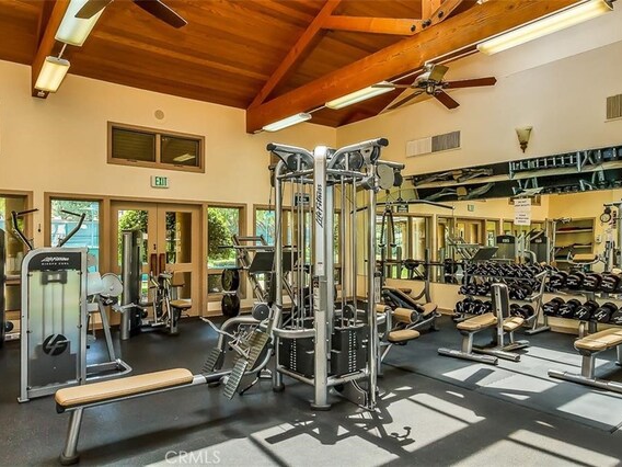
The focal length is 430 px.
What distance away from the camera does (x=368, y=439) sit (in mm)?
3029

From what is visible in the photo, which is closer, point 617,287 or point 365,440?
point 365,440

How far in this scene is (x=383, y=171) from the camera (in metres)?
3.88

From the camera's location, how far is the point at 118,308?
5.28 meters

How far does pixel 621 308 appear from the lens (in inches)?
217

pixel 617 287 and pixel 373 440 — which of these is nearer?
pixel 373 440

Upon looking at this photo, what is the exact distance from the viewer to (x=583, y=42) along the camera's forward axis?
6.06 meters

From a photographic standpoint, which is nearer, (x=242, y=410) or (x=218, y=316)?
(x=242, y=410)

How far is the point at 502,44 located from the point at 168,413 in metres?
4.77

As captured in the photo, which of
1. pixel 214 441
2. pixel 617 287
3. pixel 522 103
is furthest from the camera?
pixel 522 103

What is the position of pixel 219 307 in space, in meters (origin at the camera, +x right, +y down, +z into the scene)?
(-1.69, 1.37, 7.97)

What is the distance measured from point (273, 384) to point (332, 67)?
554 cm

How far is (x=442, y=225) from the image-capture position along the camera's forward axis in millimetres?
7988

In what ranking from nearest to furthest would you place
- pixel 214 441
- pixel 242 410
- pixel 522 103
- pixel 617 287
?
pixel 214 441 < pixel 242 410 < pixel 617 287 < pixel 522 103

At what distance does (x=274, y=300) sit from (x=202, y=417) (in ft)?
3.64

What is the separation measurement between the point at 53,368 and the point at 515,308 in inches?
240

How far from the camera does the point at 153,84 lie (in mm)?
7107

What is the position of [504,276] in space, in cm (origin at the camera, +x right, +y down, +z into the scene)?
(308, 69, 684)

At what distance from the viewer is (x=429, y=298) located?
795 centimetres

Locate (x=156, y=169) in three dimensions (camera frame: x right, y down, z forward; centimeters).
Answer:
(-261, -108, 726)

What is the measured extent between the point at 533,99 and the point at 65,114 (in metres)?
7.08

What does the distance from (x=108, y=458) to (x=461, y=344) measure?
4365 millimetres

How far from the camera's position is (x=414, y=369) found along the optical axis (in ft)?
15.2
